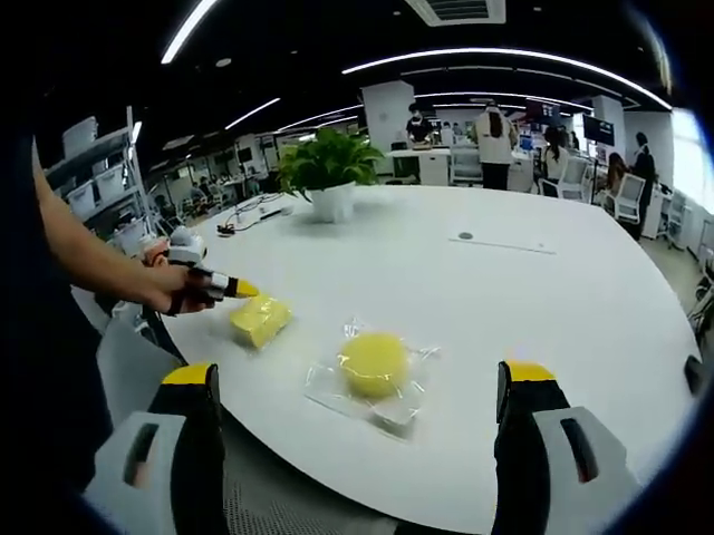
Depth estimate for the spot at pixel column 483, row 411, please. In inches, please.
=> 7.9
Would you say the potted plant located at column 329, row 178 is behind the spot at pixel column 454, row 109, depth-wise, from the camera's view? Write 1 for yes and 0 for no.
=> 0
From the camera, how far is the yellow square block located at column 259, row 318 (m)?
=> 0.350
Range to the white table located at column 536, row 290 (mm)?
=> 347
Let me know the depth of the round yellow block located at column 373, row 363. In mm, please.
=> 251
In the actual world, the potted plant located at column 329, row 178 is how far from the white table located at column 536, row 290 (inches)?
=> 25.8
